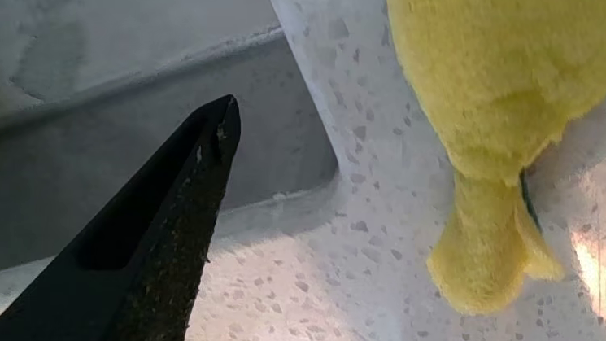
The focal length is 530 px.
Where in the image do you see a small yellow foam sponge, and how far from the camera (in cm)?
(519,31), 9.7 cm

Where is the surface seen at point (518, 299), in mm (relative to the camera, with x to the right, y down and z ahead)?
(65, 39, 151)

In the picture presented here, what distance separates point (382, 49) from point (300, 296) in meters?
0.081

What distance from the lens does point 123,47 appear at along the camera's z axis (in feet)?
1.176

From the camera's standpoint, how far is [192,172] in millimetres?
100

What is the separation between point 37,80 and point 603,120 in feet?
1.196

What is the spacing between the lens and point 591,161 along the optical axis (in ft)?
0.418

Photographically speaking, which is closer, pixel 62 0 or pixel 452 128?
pixel 452 128

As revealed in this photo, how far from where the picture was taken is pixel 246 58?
0.340 m

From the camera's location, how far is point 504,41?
9.8cm

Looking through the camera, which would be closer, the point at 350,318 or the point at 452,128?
the point at 452,128

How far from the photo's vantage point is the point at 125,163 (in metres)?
0.381

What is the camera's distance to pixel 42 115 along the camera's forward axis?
39.1 cm

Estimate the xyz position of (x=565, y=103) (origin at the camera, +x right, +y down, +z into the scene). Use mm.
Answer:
(54, -14, 101)

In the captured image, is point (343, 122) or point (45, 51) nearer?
point (343, 122)

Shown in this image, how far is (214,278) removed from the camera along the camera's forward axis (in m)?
0.168
